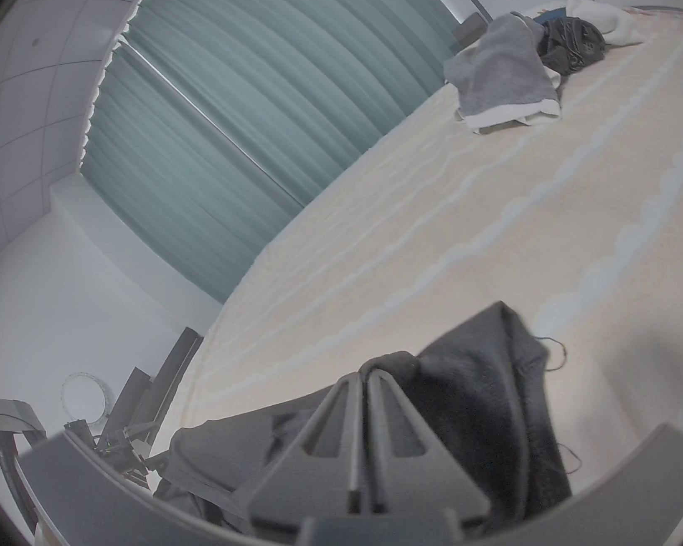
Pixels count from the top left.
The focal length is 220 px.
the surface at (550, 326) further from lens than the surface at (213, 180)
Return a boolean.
False
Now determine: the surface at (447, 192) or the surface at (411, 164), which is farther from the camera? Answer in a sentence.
The surface at (411, 164) is further away.
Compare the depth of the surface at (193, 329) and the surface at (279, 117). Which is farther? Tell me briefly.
The surface at (193, 329), by depth.
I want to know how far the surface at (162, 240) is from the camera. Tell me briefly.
About 1.88 m from the camera.
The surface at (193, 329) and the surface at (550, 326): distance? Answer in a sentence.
They're about 2.62 m apart.
